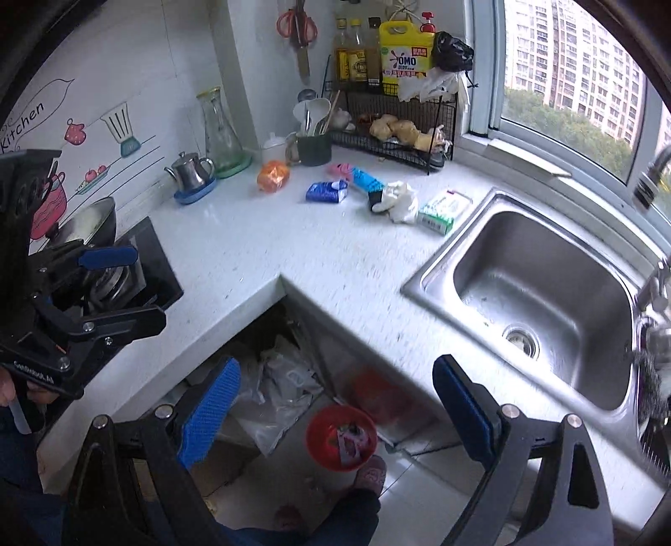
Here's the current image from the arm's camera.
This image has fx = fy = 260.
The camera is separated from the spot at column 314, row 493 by 77.2 cm.
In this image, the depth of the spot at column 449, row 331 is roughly 26.3 cm.
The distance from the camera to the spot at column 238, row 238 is 42.3 cm.
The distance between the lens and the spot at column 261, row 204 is 48.3 cm.
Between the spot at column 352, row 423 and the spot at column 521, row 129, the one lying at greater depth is the spot at column 352, row 423.
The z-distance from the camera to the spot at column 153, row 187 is 55.8 cm.
